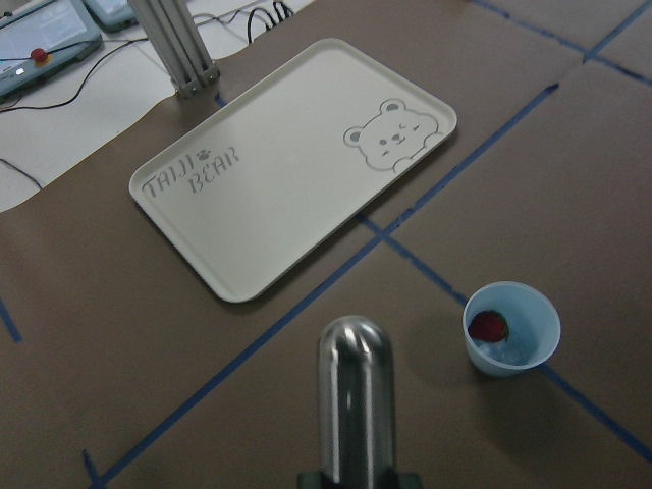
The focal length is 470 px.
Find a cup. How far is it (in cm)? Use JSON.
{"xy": [531, 315], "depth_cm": 43.9}
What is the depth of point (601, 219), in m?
0.516
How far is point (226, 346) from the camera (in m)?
0.513
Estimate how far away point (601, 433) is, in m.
0.419
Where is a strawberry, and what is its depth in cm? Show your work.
Pixel: (490, 328)
Edges: (469, 326), (507, 326)
Apparent size = 507 − 469 = 38 px
Real size ≈ 3.8 cm
Distance = focal length × real size ÷ apparent size = 470 × 3.8 ÷ 38 = 47.0 cm
